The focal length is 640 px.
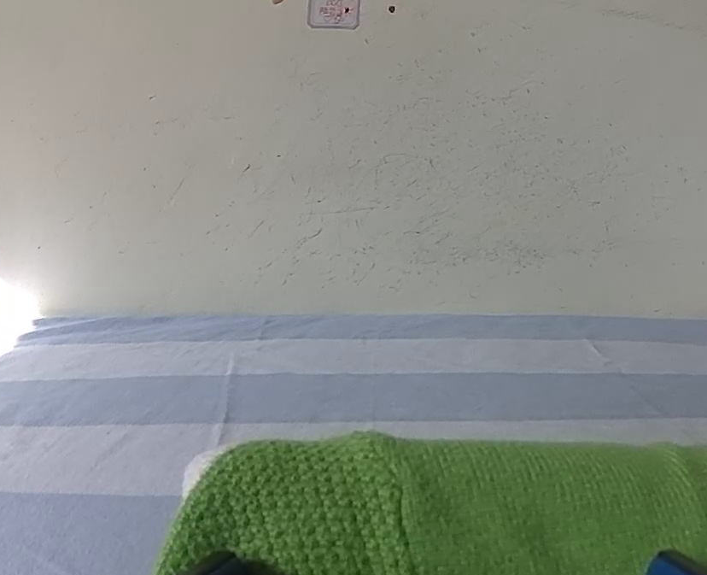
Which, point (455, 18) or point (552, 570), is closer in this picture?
point (552, 570)

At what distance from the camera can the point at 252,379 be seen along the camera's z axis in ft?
1.164

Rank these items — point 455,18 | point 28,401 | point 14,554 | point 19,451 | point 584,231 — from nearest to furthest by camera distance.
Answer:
point 14,554
point 19,451
point 28,401
point 455,18
point 584,231

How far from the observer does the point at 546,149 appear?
450 millimetres

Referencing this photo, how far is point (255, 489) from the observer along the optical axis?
0.159 m

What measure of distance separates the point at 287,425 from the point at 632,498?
181mm

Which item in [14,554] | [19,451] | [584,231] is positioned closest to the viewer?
[14,554]

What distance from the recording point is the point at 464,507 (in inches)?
6.14

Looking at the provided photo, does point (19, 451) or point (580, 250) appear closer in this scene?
point (19, 451)

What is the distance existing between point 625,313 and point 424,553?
401mm

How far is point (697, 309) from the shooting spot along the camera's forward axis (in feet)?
1.595

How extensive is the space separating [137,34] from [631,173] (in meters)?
0.382

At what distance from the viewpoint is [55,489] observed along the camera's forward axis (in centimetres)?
24.7

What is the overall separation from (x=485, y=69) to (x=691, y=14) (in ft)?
0.576

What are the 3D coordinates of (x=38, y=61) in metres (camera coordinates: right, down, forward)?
(-0.241, -0.179, 0.419)

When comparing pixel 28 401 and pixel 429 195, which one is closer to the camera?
pixel 28 401

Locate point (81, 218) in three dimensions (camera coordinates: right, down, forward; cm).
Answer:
(-21.0, -6.0, 45.7)

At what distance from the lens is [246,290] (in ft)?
1.568

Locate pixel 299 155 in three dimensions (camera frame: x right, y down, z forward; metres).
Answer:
(-0.040, -0.095, 0.450)

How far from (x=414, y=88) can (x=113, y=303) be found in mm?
276

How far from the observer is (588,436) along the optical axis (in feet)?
0.923

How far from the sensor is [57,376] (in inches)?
14.45

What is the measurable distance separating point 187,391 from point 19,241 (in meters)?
0.234
